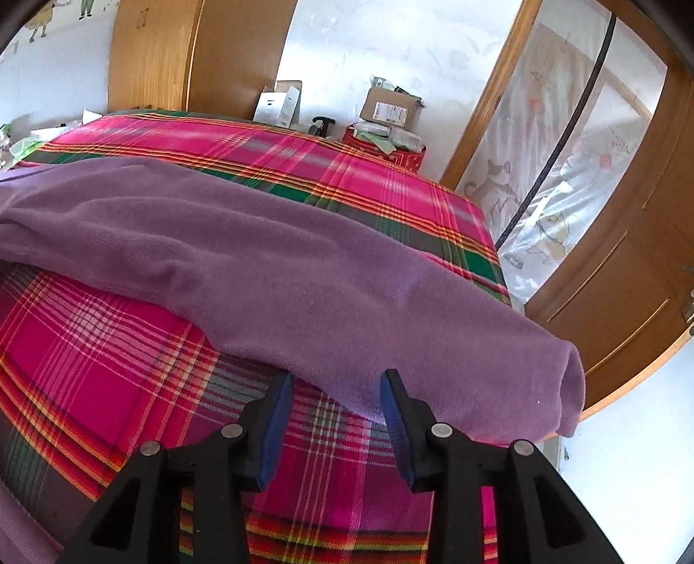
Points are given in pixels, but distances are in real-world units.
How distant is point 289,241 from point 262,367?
7.6 cm

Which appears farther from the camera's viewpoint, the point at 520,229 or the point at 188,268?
the point at 520,229

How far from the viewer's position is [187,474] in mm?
53

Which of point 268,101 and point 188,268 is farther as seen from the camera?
point 268,101

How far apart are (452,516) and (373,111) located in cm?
117.5

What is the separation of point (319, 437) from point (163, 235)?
142mm

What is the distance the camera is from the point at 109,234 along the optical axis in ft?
0.39

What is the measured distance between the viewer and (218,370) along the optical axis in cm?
10.9

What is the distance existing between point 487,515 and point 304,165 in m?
0.33

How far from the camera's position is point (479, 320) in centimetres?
15.8

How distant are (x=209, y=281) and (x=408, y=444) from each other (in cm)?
11.3

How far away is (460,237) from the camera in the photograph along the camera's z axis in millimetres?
271

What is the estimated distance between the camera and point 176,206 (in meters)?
0.15

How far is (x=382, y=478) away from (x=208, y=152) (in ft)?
1.07

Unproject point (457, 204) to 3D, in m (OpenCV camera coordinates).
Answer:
(0.143, -0.102, 0.337)

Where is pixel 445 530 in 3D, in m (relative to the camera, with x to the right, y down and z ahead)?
(0.021, 0.050, 0.038)

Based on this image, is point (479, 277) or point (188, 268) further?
point (479, 277)

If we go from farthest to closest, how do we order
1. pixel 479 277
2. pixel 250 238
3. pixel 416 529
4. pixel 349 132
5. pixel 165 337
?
pixel 349 132
pixel 479 277
pixel 250 238
pixel 165 337
pixel 416 529

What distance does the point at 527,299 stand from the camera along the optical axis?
152.6cm

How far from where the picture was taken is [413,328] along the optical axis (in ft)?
0.47

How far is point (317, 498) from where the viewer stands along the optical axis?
8.3cm

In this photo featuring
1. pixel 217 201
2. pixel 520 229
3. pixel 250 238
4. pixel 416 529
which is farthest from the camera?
pixel 520 229

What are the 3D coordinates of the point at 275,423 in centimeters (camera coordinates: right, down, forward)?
(-2.3, 4.4, 7.9)
